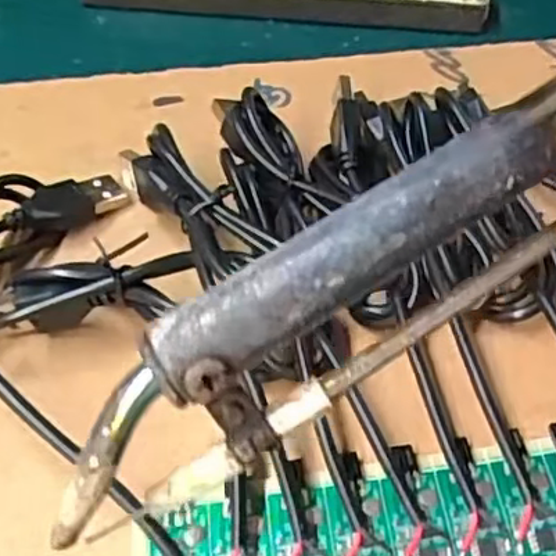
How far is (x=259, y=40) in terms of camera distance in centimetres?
39.2

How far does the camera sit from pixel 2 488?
205 millimetres

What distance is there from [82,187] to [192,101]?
60 millimetres

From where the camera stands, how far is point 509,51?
1.031 ft

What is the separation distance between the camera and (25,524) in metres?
0.199

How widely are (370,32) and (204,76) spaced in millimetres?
112

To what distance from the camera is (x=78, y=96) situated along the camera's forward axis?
302 mm

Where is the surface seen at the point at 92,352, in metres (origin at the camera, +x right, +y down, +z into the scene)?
(-0.050, 0.020, 0.229)

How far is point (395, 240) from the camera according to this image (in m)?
0.115

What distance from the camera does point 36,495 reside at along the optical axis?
0.203 meters

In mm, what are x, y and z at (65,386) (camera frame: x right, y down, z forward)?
(-55, 28, 223)

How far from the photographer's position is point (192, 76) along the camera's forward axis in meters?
0.308

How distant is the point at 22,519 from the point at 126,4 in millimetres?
277

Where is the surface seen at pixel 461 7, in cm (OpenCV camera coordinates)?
(8.6, -12.8, 37.1)

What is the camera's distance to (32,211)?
0.246 m
